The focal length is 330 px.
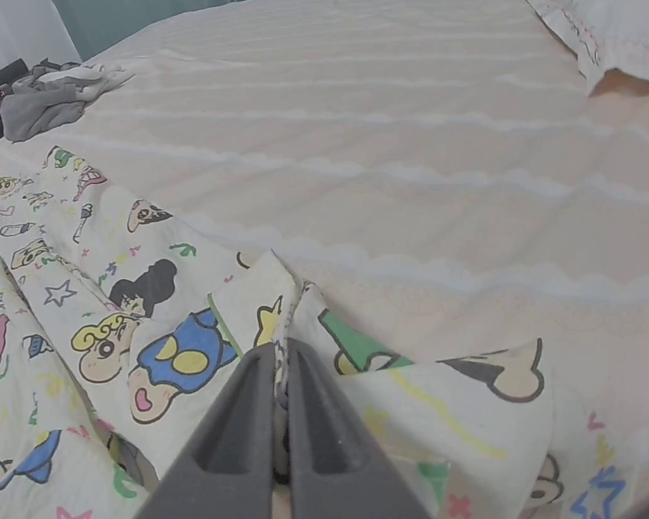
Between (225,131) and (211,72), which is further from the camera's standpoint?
(211,72)

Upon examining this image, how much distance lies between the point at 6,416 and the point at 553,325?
0.28 m

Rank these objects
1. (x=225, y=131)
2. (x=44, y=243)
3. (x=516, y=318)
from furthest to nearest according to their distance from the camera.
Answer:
(x=225, y=131)
(x=44, y=243)
(x=516, y=318)

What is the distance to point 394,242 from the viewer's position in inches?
7.56

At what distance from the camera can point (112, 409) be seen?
12.7 centimetres

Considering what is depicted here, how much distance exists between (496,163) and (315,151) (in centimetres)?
13.9

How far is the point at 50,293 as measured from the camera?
0.18 m

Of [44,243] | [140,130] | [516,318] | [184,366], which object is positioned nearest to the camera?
[184,366]

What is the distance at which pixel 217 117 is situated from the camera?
33.4cm

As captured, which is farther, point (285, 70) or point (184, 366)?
point (285, 70)

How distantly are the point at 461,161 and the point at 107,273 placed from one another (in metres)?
0.26

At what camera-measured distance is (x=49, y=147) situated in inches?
15.49

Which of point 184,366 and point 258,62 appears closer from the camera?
point 184,366

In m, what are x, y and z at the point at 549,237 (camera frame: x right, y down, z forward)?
(0.128, -0.006, 0.172)

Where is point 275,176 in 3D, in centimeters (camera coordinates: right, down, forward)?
(-3.7, -6.3, 24.8)

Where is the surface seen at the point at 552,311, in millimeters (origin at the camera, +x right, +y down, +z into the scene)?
(110, 29, 149)

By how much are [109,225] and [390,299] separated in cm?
22.3

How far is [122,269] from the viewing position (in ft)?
0.66

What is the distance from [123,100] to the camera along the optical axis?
17.88 inches

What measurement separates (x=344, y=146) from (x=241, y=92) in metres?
0.20

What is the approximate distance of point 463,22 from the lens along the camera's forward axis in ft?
1.34

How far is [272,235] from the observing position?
0.21 m

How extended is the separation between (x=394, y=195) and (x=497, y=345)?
0.11 meters
